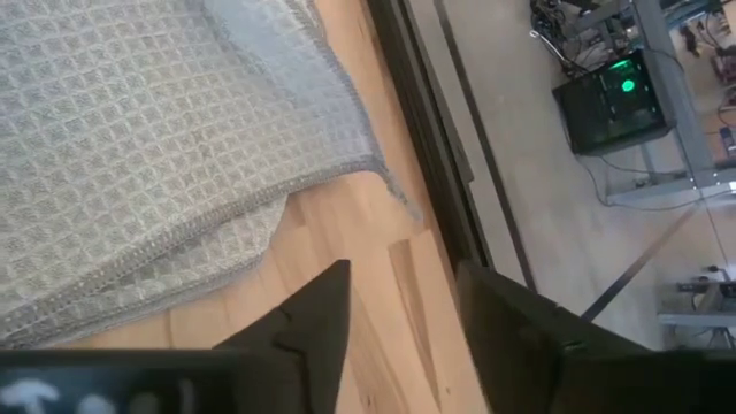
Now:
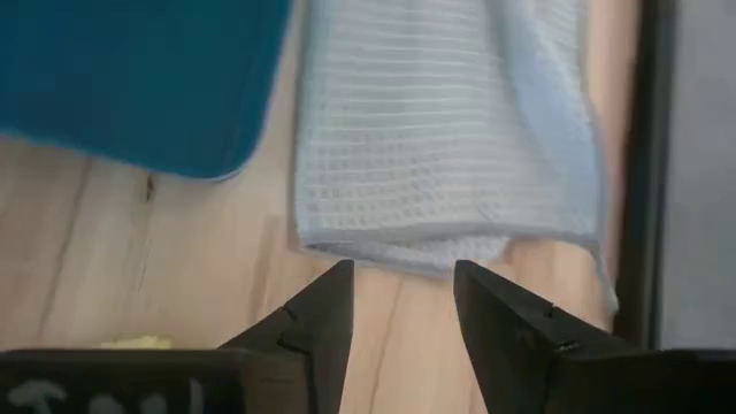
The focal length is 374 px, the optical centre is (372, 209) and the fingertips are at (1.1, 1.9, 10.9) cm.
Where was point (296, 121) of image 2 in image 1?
out of view
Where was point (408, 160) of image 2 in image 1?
[88, 164]
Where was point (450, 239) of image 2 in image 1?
[203, 239]
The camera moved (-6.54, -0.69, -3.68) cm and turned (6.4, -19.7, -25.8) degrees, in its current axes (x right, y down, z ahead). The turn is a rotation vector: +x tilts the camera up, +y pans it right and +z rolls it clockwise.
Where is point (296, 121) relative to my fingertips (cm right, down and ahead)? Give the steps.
In image 1: out of view, so can't triangulate
Estimated depth ≈ 19.3 cm
Right of the camera = (x - centre x) * depth / focal length = (296 - 372) * 19.3 / 374 = -3.9 cm
Down from the camera = (y - centre y) * depth / focal length = (121 - 209) * 19.3 / 374 = -4.5 cm
From the fingertips = (right, down, depth) - fingertips = (-3.9, -4.5, 19.3) - (1.1, 1.9, 10.9) = (-5.0, -6.4, 8.4) cm
Would the fingertips close on that exact spot? no
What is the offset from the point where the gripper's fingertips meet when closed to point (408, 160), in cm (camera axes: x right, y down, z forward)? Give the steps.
In image 1: (88, 164)
Lens distortion: small
Without the rotation = (88, 164) rotated by (-6.4, 19.7, 25.8) degrees = (283, 136)
Disparity in x = 283 - 408 = -125 px
Pixels from centre = 283 - 372 = -89 px
Depth = (focal length * move right - pixels from centre * move ahead) / disparity = (374 * (-6.54) - (-89) * (-3.68)) / (-125) = (-2445.96 - 327.52) / (-125) = -2773.48 / (-125) = 22.2 cm
Right of the camera = (x - centre x) * depth / focal length = (408 - 372) * 22.2 / 374 = 2.1 cm
Down from the camera = (y - centre y) * depth / focal length = (160 - 209) * 22.2 / 374 = -2.9 cm
From the fingertips = (right, down, depth) - fingertips = (2.1, -2.9, 22.2) - (1.1, 1.9, 10.9) = (1.0, -4.8, 11.3) cm
Would the fingertips close on that exact spot? no
